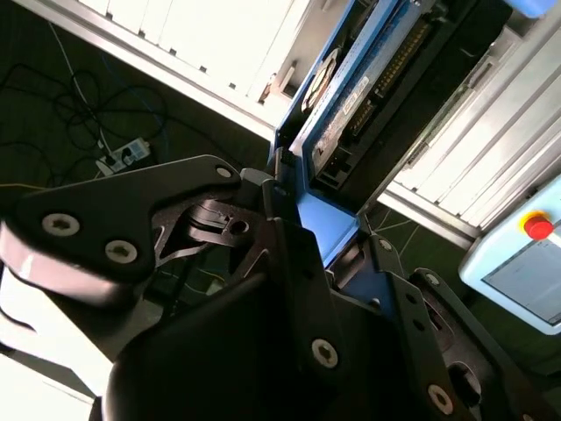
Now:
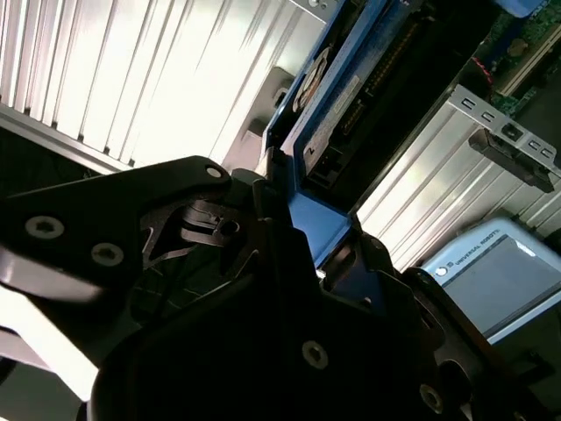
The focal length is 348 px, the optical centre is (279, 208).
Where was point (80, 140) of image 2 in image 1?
[108, 19]
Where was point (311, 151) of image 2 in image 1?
moved
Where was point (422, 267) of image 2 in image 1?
[540, 190]
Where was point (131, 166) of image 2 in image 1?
[173, 55]
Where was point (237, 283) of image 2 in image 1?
on the gripper
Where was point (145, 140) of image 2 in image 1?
[192, 16]
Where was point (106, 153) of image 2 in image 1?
[141, 38]
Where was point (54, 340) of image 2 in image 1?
on the gripper
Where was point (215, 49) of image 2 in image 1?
out of view
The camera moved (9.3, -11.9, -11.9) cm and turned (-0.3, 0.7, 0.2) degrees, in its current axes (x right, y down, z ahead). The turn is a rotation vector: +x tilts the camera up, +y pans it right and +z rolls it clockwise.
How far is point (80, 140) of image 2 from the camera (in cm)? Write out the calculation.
Match in image 1: (108, 19)
Lens distortion: small
Corrected for the turn = (108, 19) rotated by (0.3, -0.7, -0.2) degrees = (102, 16)
Shift in y = 16 - 140 = -124 px
Pixels from centre = 16 - 208 = -192 px
Depth = (focal length × move down - pixels from centre × move ahead) / shift = (348 × (-11.9) - (-192) × (-11.9)) / (-124) = (-4141.2 - 2284.8) / (-124) = -6426 / (-124) = 51.8 cm
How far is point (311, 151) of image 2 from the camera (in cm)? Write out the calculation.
Match in image 1: it moved, so can't triangulate
Depth ≈ 14.4 cm
